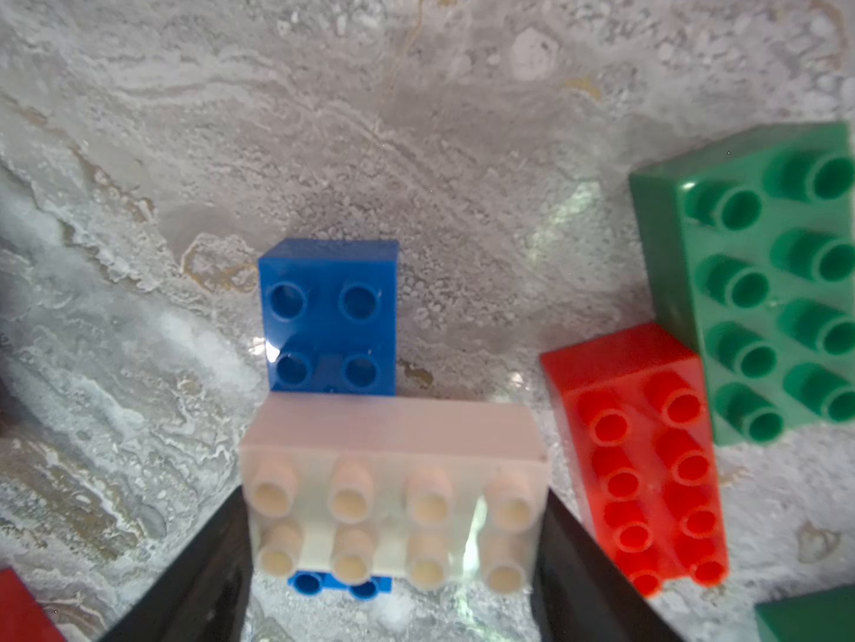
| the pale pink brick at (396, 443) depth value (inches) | 3 |
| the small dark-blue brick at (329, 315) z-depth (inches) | 4 |
